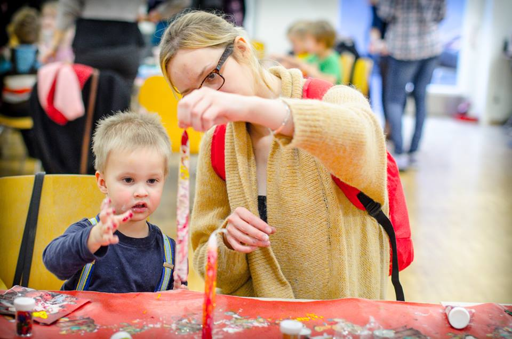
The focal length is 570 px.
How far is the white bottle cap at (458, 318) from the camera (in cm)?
99.2
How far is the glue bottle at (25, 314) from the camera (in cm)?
89.9
